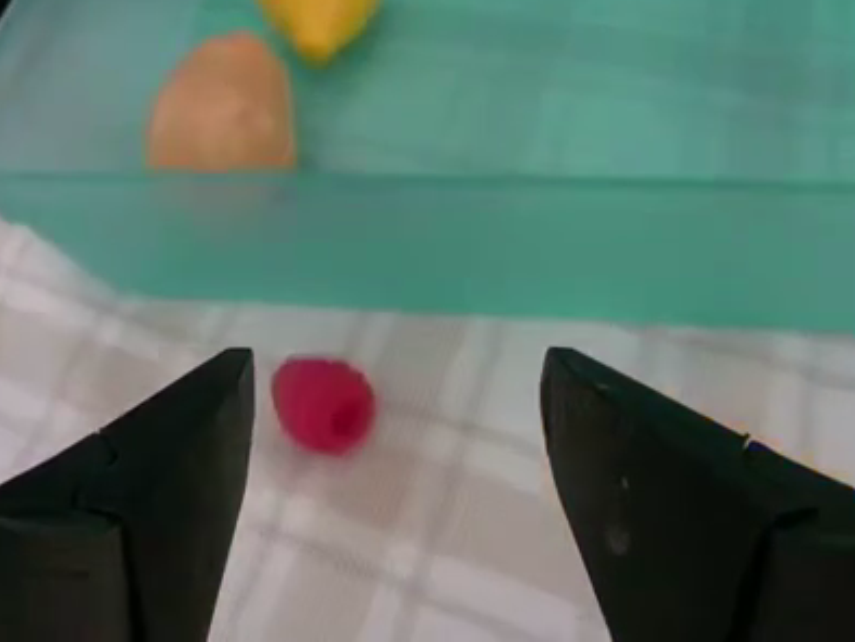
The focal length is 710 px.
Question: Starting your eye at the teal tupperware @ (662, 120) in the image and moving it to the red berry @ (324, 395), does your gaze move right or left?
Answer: left

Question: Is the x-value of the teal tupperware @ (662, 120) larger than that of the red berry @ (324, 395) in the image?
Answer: yes

